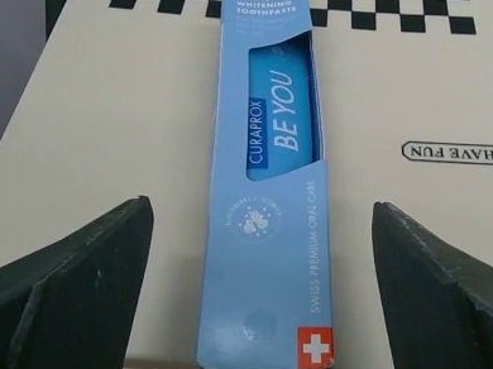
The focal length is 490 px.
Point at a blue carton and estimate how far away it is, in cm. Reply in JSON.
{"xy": [267, 316], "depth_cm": 13.5}
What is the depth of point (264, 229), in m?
0.150
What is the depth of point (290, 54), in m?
0.195
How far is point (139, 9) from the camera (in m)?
0.247
